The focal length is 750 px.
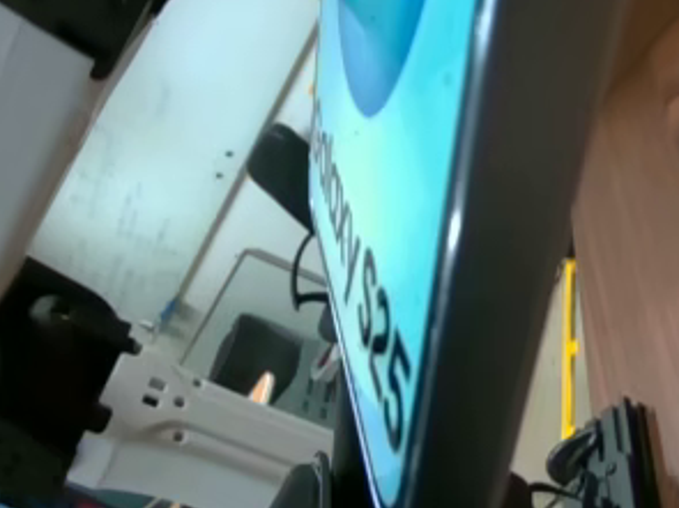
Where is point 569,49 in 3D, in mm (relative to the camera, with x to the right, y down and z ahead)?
(12, -11, 40)

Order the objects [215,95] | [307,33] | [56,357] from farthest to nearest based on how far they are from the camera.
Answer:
[215,95], [307,33], [56,357]

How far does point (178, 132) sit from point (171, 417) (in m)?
2.640

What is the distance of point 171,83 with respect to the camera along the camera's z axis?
9.096ft

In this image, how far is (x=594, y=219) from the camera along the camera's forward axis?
28.31 inches

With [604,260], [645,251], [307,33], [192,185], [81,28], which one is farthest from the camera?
[192,185]

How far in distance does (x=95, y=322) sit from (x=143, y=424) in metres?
0.059

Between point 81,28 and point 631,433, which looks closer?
point 81,28

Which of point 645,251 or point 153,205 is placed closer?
point 645,251

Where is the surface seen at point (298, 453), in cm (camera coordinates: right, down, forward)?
(-2.2, 10.7, 40.4)

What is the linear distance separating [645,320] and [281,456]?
33.3 centimetres

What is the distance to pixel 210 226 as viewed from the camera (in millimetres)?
3168

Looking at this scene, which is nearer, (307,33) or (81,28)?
(81,28)

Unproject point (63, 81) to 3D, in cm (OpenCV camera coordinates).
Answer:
(-9.2, -5.8, 25.0)

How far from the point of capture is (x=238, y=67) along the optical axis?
270.9cm

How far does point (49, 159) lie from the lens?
274 mm

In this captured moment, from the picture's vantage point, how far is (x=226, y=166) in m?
2.977

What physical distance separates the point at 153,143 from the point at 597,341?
8.362 ft

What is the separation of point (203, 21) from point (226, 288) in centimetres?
123.6

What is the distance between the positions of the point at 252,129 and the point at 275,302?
34.75 inches

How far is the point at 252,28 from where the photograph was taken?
2.615 m

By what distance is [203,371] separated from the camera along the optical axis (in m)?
3.638

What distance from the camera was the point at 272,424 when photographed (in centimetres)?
40.9
